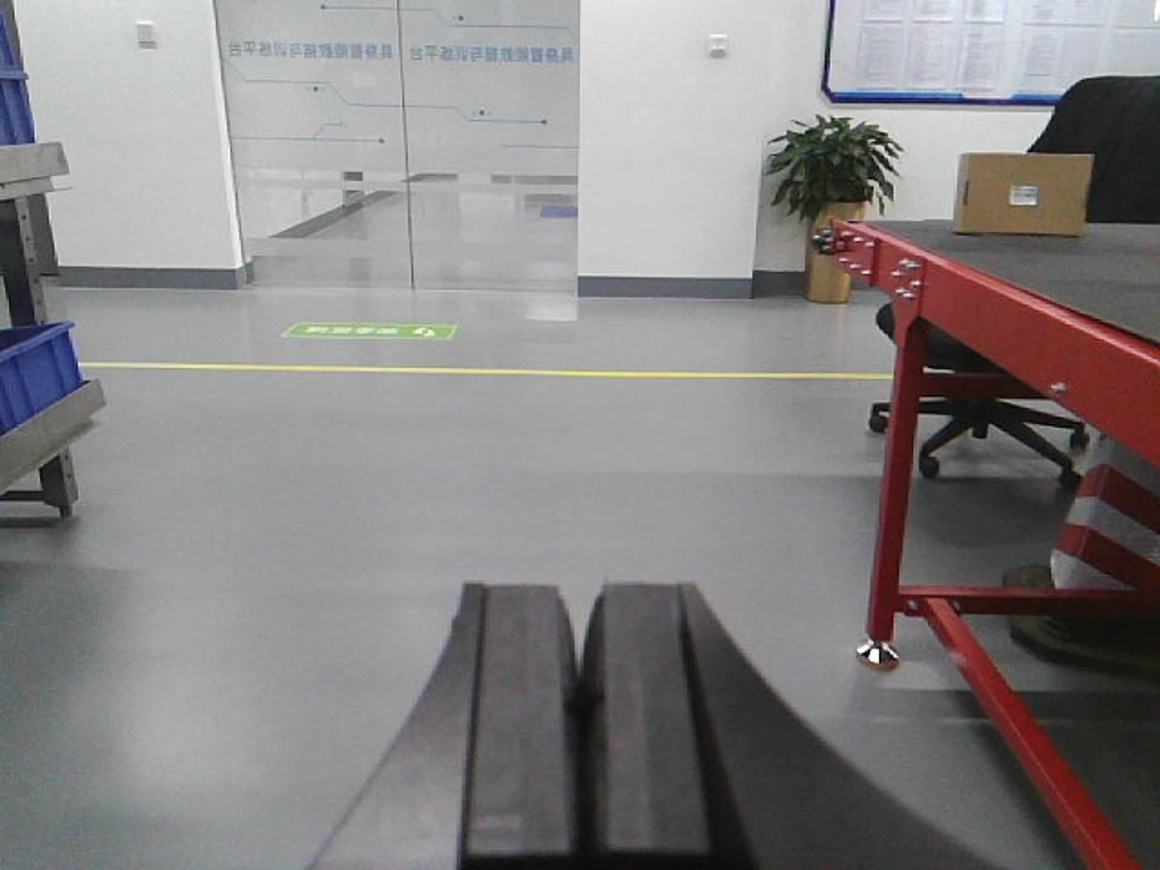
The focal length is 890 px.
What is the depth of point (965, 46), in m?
4.680
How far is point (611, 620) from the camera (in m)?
0.103
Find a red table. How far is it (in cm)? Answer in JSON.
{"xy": [979, 309], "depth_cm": 129.2}
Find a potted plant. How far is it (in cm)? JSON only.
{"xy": [831, 160], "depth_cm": 441.1}
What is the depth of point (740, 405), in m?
3.108
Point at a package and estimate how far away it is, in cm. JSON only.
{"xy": [997, 200], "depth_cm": 177.5}
